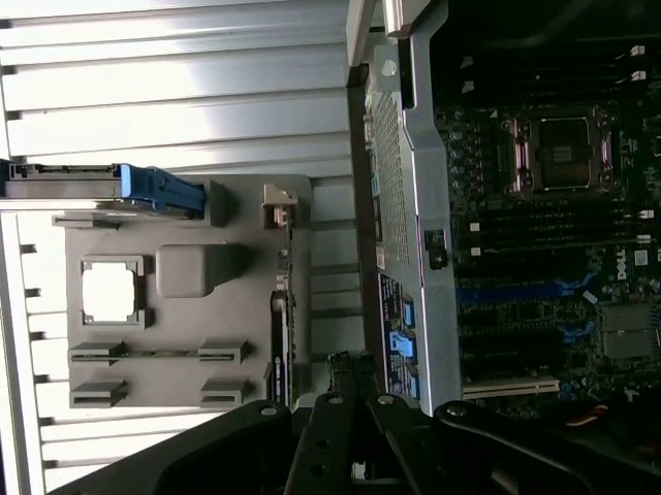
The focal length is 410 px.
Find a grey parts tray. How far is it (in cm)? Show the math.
Position in the image: (193, 348)
Opposite edges: (67, 291), (309, 291)
Apparent span = 309 - 67 = 242 px
True span ≈ 21.6 cm
Distance = focal length * true span / apparent span = 410 * 21.6 / 242 = 36.6 cm
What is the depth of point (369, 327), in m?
0.357
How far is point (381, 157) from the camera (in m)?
0.290
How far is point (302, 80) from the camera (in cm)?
36.1
